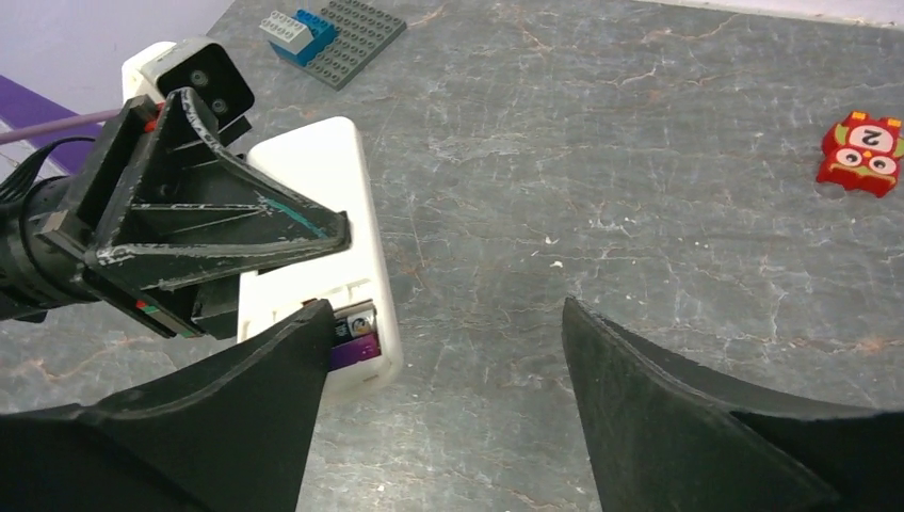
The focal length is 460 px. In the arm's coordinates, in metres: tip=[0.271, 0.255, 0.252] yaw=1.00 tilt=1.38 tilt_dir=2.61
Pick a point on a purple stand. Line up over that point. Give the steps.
Purple stand: pixel (27, 109)
Spot straight below the gripper: (513, 421)
Error right in the image ≈ -0.365 m
Error up in the image ≈ 0.230 m
Image right, in the arm's axes = (cos(yaw), sin(yaw)) = (cos(1.00), sin(1.00)) = (0.540, 0.841)
Image up, in the arm's axes = (-sin(yaw), cos(yaw)) = (-0.841, 0.540)
Move = error right × image right + error up × image up = -0.365 × (0.540, 0.841) + 0.230 × (-0.841, 0.540) = (-0.391, -0.183) m
Goal = tip + move = (0.271, 0.255) + (-0.391, -0.183) = (-0.120, 0.072) m
Distance to move = √((-0.391)² + (-0.183)²) = 0.432 m
Lined up to begin with (within 0.02 m)? 0.432 ≥ 0.02, so no
